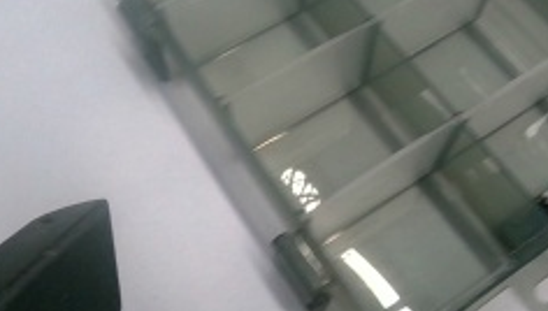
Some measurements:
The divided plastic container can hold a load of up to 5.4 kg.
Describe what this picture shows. A see-through, grey-tinted plastic container split into compartments sits on a plain pale surface, with a dark pointed object at the lower left.
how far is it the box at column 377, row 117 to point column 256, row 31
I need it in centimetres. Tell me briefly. Just about 6.7 cm.
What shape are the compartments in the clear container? Rectangular
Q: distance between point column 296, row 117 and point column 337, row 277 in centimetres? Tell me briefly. approx 8.1 cm
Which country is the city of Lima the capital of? Peru
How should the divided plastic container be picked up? Grip it gently by its outer walls and keep it level.
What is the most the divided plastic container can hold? It can hold up to 5.4 kg.
